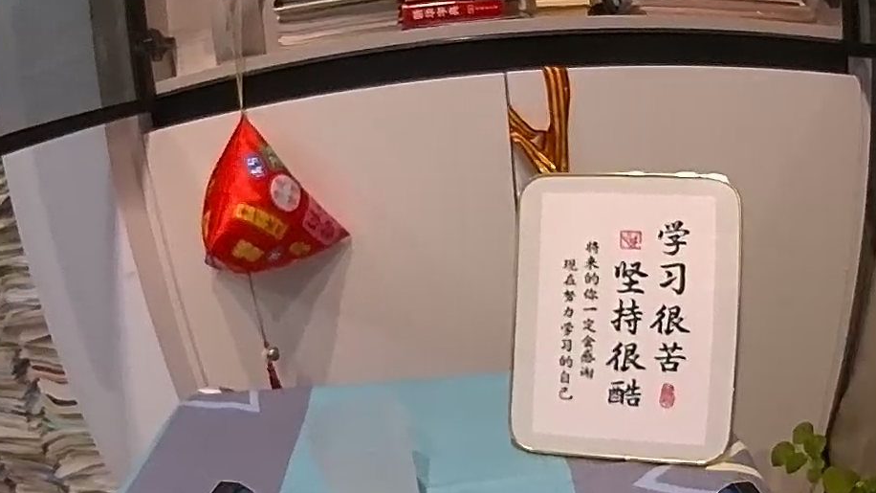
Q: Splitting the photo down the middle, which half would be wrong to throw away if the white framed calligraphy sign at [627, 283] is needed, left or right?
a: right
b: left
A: a
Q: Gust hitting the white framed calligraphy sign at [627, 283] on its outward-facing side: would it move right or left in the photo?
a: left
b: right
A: a
